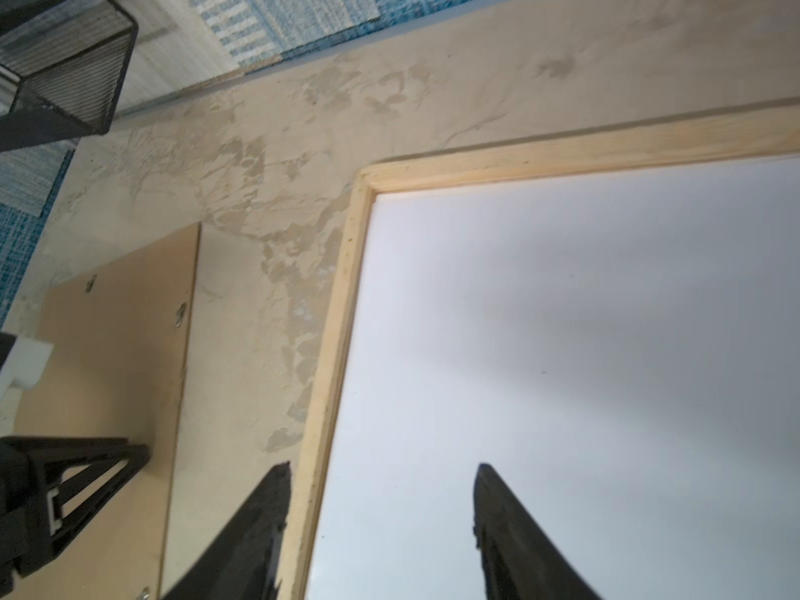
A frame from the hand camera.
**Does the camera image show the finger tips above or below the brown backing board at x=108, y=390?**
Below

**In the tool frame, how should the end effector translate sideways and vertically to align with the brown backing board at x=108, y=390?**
Left by 27.8 centimeters, down by 15.0 centimeters

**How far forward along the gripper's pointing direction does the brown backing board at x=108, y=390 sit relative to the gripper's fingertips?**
21.0 centimeters

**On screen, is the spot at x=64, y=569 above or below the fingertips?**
Below

